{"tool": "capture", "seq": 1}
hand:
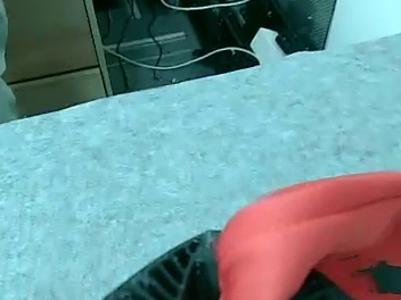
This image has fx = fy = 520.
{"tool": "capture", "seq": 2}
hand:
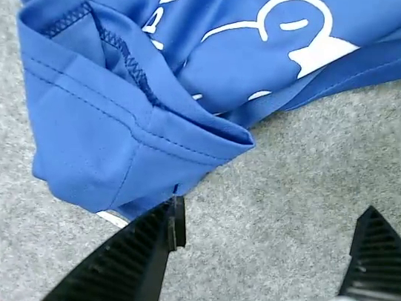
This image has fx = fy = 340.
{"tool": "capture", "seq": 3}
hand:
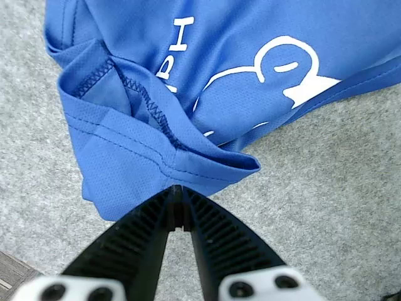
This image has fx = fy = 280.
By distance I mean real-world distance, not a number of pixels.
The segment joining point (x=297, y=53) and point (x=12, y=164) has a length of 19.8 centimetres.
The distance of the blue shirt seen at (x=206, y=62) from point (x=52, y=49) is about 8.2 centimetres.
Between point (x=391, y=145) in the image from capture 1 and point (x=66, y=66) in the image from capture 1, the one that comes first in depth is point (x=391, y=145) in the image from capture 1.
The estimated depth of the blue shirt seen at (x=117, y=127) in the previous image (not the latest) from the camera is 13.6 centimetres.
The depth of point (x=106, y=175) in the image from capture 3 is 14.6 centimetres.
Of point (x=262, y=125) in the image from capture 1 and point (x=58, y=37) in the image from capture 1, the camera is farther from point (x=58, y=37) in the image from capture 1.
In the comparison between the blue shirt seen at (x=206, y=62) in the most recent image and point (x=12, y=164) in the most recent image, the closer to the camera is the blue shirt seen at (x=206, y=62) in the most recent image.
